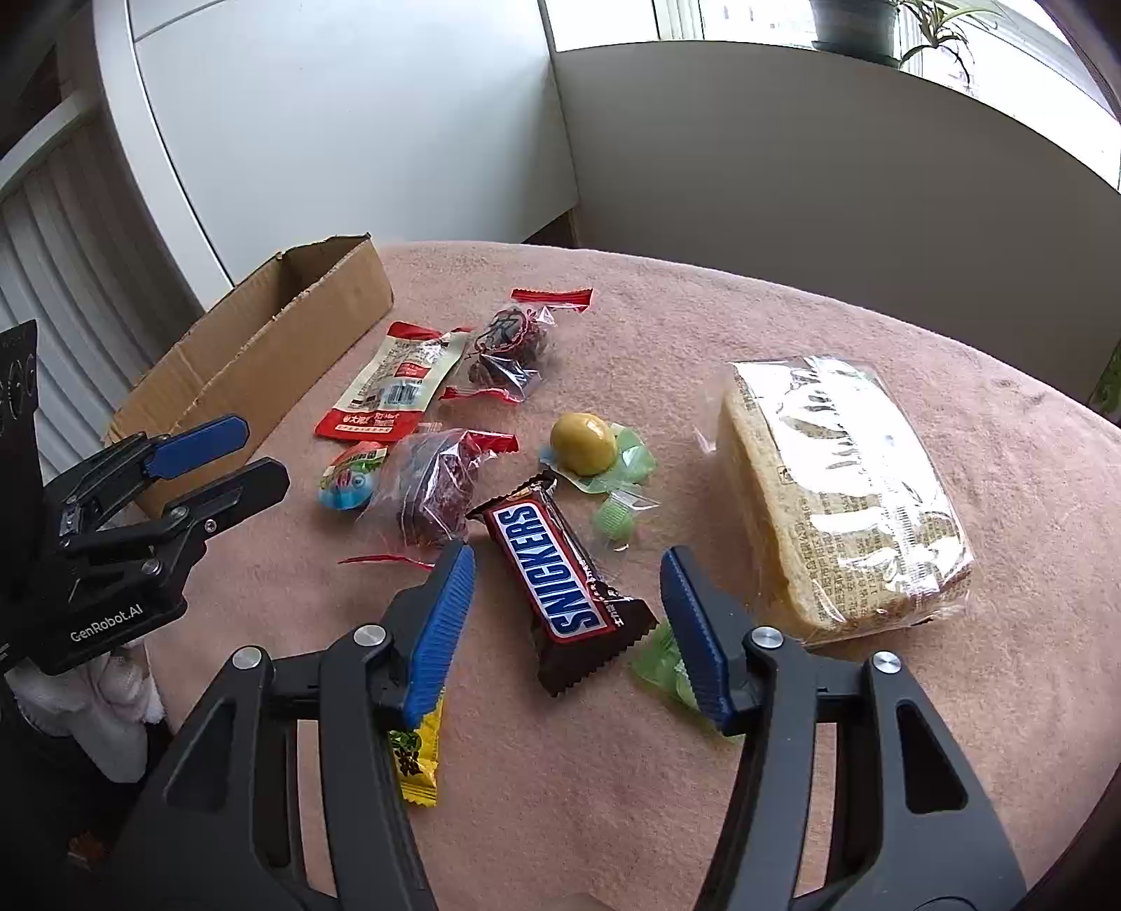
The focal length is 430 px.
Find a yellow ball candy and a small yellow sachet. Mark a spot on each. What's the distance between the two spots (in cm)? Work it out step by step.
Yellow ball candy: pixel (582, 443), depth ~ 17.9 cm
Small yellow sachet: pixel (417, 757), depth ~ 10.8 cm
Gap across the image ~ 11.7 cm
Depth gap = 17.9 - 10.8 = 7.1 cm
Distance = sqrt(gap across the image**2 + depth gap**2) = sqrt(11.7**2 + 7.1**2) = 13.7 cm
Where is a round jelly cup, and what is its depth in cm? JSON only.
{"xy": [354, 477], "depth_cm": 18.2}
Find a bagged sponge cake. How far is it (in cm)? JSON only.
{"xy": [841, 491], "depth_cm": 11.6}
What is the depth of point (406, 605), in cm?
8.2
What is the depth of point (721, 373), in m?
0.21
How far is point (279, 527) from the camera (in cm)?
19.2
